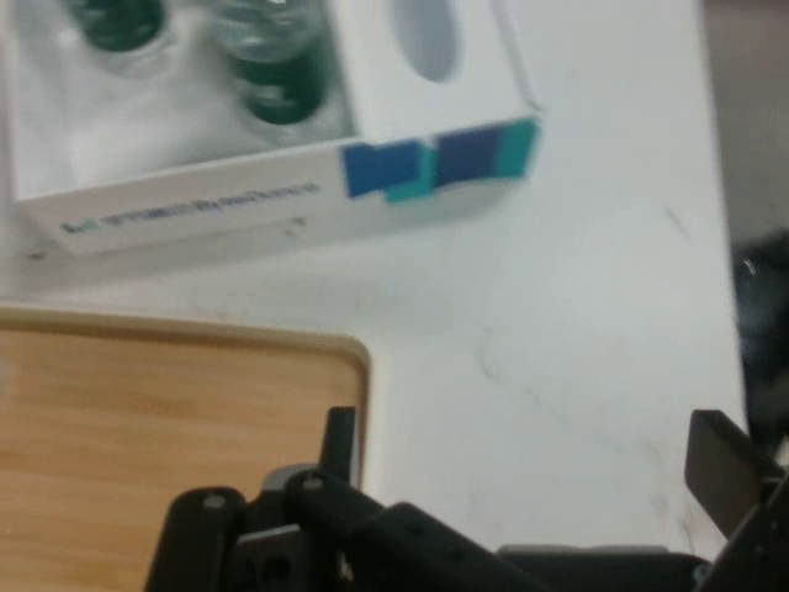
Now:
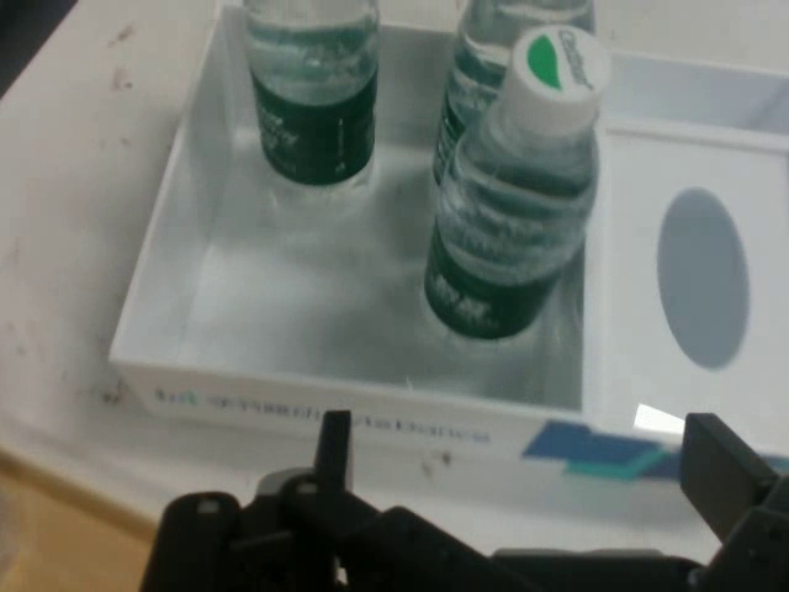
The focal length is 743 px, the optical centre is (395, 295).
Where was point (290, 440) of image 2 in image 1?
[182, 244]
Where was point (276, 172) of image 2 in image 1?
[101, 50]
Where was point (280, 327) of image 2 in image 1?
[147, 169]
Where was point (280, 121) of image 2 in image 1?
[85, 2]
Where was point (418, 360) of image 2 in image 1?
hidden
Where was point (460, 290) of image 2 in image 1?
[258, 82]
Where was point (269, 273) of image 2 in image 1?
[125, 132]
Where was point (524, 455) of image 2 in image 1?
[352, 197]
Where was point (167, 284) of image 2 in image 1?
[44, 151]
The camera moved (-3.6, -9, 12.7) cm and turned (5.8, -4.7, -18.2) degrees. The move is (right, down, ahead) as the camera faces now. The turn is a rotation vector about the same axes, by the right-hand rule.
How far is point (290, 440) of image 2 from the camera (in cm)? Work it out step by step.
Same point in image 1: (182, 244)
Lens distortion: small
With the camera's turn undone = (182, 244) rotated by (-5.8, 4.7, 18.2) degrees = (261, 265)
Disparity in y = 265 - 440 = -175 px
Pixels from centre = 265 - 295 = -30 px
Depth = (focal length * move down - pixels from centre * move ahead) / disparity = (743 * (-9) - (-30) * 12.7) / (-175) = (-6687 - (-381)) / (-175) = -6306 / (-175) = 36.0 cm
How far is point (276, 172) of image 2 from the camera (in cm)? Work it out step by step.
Same point in image 1: (101, 50)
Lens distortion: small
With the camera's turn undone = (101, 50) rotated by (-5.8, 4.7, 18.2) degrees = (250, 70)
Disparity in y = 70 - 172 = -102 px
Pixels from centre = 70 - 295 = -225 px
Depth = (focal length * move down - pixels from centre * move ahead) / disparity = (743 * (-9) - (-225) * 12.7) / (-102) = (-6687 - (-2857.5)) / (-102) = -3829.5 / (-102) = 37.5 cm
